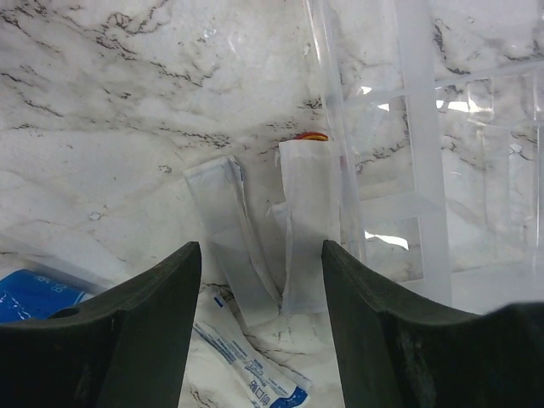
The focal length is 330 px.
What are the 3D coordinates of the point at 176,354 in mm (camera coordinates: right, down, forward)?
(-32, 49, 110)

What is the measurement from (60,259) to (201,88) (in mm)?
114

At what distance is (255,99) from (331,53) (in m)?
0.036

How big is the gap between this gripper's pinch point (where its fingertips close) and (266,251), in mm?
14

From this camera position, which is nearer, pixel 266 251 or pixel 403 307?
pixel 403 307

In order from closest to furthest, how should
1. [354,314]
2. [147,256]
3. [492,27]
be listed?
[354,314] < [492,27] < [147,256]

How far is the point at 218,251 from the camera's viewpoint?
0.162 m

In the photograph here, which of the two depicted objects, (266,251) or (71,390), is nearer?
(71,390)

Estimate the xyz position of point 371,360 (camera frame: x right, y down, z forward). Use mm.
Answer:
(22, 35, 74)

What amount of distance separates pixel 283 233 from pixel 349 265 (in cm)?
5.3

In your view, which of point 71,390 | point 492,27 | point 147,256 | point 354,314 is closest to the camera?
point 71,390

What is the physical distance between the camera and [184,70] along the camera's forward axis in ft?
0.460

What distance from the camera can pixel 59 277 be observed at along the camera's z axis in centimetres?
17.2

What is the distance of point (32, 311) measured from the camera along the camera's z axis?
0.484ft

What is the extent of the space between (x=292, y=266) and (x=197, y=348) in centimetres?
7.5

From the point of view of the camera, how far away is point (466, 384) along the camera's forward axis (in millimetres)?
44

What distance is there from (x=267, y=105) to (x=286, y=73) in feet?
0.050

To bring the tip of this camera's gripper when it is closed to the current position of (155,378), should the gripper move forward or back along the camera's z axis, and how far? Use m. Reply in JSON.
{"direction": "back", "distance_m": 0.058}

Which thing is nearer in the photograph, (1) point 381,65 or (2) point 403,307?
(2) point 403,307

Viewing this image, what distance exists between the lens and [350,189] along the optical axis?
0.500 feet

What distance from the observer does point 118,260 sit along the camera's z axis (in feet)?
0.551

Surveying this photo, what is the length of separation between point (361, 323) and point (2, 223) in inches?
7.06

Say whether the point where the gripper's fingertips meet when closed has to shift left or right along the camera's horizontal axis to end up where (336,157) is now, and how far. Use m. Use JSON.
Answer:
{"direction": "right", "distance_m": 0.033}

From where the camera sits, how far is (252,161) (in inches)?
5.91

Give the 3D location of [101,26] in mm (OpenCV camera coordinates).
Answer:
(-72, -74, 137)

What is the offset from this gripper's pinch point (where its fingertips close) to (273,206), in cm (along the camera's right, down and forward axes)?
(0.6, -1.9, 0.6)

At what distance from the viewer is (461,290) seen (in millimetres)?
165
